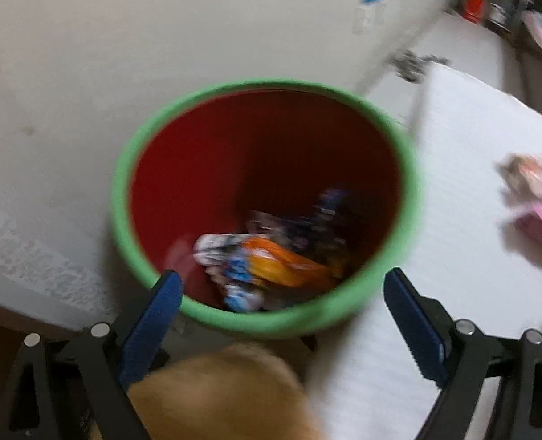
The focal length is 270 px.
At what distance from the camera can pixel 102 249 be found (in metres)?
0.389

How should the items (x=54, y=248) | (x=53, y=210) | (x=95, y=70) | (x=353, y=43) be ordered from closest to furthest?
1. (x=95, y=70)
2. (x=53, y=210)
3. (x=54, y=248)
4. (x=353, y=43)

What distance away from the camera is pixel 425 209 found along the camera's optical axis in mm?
206

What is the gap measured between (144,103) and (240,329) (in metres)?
0.307

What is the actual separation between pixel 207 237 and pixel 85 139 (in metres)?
0.205

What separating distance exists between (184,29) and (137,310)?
13.72 inches

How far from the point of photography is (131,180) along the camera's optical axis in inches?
8.20

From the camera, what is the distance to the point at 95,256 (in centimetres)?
38.2

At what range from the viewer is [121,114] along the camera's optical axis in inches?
11.56

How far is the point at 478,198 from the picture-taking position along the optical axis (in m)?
0.205

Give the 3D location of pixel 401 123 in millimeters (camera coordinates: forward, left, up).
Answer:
(852, -462, 341)

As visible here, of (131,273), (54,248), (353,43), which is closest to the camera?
(54,248)

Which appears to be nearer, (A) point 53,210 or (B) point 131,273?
(A) point 53,210

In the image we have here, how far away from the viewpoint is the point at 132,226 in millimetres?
189

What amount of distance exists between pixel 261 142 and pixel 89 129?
219mm

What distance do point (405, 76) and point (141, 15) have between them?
111.3 cm

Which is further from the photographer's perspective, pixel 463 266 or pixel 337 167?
pixel 337 167

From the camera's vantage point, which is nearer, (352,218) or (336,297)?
(336,297)

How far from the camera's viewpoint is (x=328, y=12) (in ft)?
1.574

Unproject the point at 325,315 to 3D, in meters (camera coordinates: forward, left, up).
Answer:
(0.154, -0.032, -0.058)

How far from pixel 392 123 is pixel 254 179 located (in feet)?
0.674

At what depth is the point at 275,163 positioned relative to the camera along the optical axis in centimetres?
34.4

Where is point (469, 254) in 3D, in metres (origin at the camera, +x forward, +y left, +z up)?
(0.183, -0.164, -0.032)
